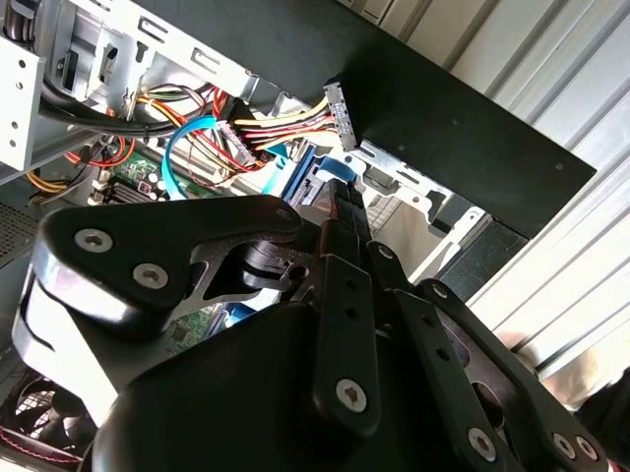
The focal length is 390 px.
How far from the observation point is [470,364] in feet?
0.349

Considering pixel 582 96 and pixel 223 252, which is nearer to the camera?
pixel 223 252

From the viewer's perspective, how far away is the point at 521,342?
41.5 centimetres

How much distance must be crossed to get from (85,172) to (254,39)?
0.905 feet

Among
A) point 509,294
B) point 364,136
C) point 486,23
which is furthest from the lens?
point 509,294

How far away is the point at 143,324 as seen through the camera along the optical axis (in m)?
0.069

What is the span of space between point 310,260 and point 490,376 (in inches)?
2.25

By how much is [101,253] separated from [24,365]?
16.93 inches

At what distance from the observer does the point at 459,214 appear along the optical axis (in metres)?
0.166

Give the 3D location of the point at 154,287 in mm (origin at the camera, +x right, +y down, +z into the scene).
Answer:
(-29, 10, 71)

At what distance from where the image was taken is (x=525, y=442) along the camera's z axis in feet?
0.279

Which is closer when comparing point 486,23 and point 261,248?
point 261,248

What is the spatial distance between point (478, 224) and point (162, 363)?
14.3 cm

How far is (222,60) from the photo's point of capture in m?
0.146

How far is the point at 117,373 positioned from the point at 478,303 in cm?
38.9

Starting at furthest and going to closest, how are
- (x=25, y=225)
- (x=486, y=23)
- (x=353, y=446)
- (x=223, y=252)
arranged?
1. (x=25, y=225)
2. (x=486, y=23)
3. (x=223, y=252)
4. (x=353, y=446)

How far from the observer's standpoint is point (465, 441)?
0.066 m

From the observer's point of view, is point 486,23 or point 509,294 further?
point 509,294

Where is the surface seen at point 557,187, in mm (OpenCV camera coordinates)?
(95, -18, 150)

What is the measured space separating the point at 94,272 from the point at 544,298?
416 mm

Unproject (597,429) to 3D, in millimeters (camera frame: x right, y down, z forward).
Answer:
(505, 348, 687)

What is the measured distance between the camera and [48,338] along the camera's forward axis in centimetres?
7.5

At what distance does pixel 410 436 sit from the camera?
0.234ft
